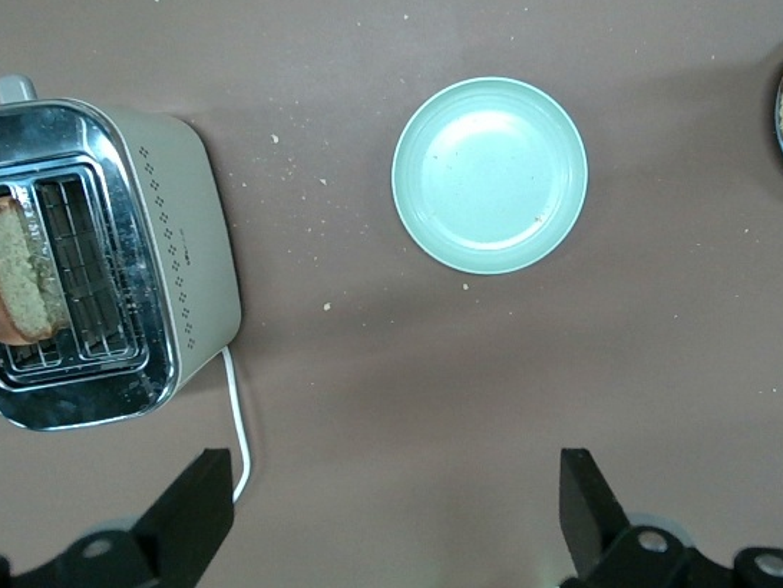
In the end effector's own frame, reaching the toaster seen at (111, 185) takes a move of 225 millimeters left, 88 millimeters up and 247 millimeters forward.
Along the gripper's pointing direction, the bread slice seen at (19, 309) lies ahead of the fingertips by 224 millimeters.
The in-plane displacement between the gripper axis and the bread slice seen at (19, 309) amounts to 282 millimeters left and 1 millimeter up.
